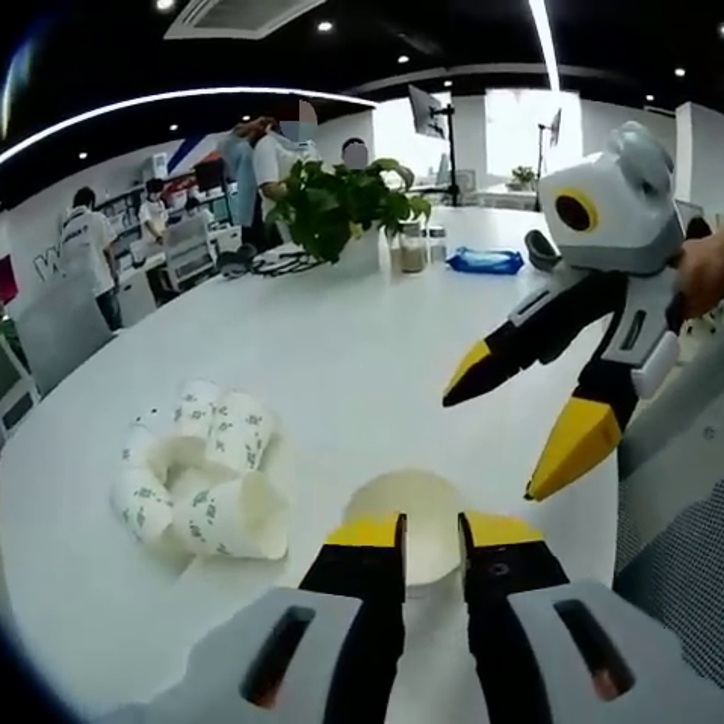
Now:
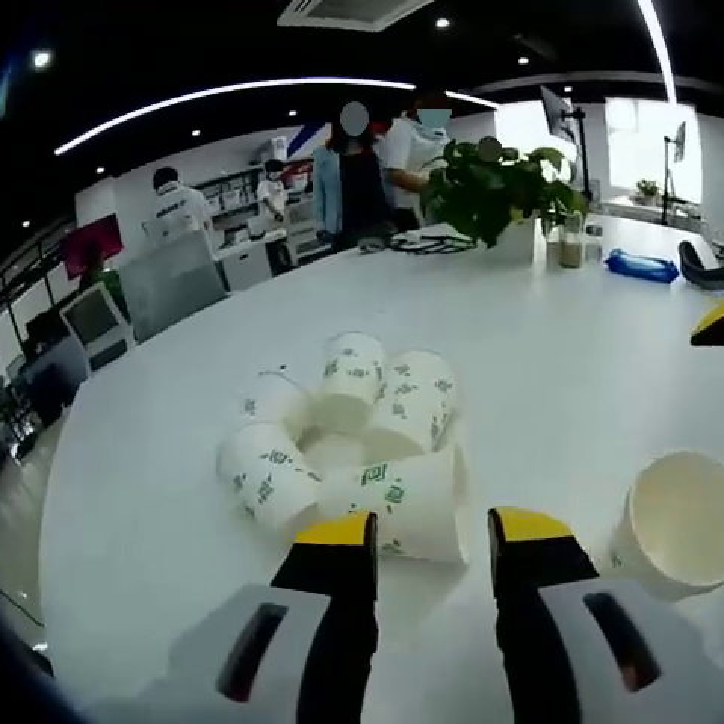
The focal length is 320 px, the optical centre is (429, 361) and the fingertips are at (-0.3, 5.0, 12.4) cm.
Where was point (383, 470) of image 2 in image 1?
[206, 494]
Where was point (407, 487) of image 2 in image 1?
[218, 505]
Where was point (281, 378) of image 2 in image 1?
[143, 428]
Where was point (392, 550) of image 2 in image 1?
[222, 552]
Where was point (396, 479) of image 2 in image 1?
[211, 500]
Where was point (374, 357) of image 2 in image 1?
[209, 399]
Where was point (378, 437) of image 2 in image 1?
[211, 467]
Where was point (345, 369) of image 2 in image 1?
[187, 413]
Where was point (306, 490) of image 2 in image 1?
[165, 515]
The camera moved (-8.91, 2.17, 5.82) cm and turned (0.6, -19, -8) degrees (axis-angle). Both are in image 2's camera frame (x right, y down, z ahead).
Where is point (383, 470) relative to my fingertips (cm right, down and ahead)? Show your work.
In image 1: (206, 494)
Lens distortion: too large to triangulate
Depth ≈ 17.6 cm
Right of the camera ≈ -2.7 cm
Down from the camera ≈ 6.3 cm
From the fingertips = (right, down, depth) - fingertips = (-2.7, 6.3, 17.6) - (-0.3, 5.0, 12.4) = (-2.4, 1.3, 5.2) cm
Would closing now pinch that exact spot? no
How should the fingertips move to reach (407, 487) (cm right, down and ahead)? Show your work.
In image 1: (218, 505)
Lens distortion: too large to triangulate
Depth ≈ 16.0 cm
Right of the camera ≈ -1.2 cm
Down from the camera ≈ 6.6 cm
From the fingertips = (right, down, depth) - fingertips = (-1.2, 6.6, 16.0) - (-0.3, 5.0, 12.4) = (-0.9, 1.6, 3.6) cm
Would closing now pinch that exact spot? no
